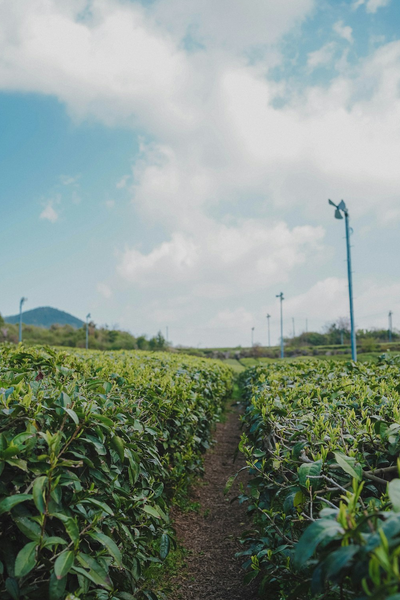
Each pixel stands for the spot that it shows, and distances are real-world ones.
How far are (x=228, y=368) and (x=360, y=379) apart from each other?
10404mm

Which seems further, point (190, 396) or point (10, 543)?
point (190, 396)

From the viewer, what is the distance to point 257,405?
330cm

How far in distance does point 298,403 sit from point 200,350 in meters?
48.4

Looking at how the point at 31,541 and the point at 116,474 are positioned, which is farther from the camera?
the point at 116,474

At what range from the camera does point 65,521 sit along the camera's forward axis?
4.98 feet

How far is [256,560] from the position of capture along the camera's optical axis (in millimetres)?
2198

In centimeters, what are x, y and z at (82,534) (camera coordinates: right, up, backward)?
(-49, -97, -164)

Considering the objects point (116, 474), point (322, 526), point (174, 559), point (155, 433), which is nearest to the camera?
point (322, 526)

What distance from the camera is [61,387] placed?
2193 millimetres

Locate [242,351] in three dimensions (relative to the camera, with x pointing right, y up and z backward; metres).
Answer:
(5.29, -6.48, -49.26)

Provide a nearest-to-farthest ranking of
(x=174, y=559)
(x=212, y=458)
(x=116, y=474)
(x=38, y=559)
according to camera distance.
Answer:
(x=38, y=559), (x=116, y=474), (x=174, y=559), (x=212, y=458)

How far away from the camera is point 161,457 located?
3.07 m

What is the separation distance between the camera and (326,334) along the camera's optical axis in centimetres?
5569

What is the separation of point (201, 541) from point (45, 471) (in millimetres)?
2697

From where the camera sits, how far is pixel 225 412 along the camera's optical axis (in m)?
9.89

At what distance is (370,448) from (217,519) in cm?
261

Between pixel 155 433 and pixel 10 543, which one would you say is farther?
pixel 155 433

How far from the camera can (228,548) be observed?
3.54m

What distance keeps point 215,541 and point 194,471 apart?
3.96 ft

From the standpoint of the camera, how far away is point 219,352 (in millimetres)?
45288

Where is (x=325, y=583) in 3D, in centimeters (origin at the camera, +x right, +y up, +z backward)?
(60, -136, -189)

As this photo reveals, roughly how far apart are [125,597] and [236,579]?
1311 millimetres
